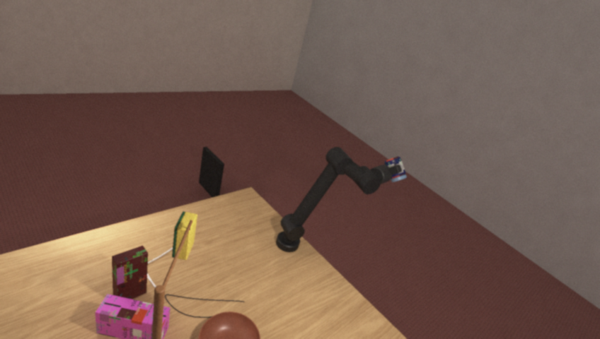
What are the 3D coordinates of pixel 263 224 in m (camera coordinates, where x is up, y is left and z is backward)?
(-0.242, 0.161, -1.592)

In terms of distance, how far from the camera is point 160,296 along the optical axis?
63.5 cm

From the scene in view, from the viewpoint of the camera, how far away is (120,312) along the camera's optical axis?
992 millimetres

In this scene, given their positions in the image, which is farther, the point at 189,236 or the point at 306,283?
the point at 306,283

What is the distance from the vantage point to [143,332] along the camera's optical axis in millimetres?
1007

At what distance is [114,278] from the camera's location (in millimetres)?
1062

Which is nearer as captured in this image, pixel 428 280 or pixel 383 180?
pixel 383 180

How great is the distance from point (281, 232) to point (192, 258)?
1.233 ft

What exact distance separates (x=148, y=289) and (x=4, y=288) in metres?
0.40

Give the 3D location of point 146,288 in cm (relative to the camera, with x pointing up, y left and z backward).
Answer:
(-39.1, 50.2, -118.3)

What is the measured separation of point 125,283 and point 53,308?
209 millimetres

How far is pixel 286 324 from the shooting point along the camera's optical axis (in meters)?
1.20

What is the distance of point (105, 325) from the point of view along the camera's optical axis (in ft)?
3.29

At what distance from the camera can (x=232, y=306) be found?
1.21 m

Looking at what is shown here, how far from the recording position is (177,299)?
3.864 feet

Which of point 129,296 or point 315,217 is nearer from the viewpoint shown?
point 129,296

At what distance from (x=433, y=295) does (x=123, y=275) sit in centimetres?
212.9

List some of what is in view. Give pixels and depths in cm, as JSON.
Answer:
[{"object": "box", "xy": [130, 272], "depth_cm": 107.1}, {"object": "sponge", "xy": [180, 233], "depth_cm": 80.2}]
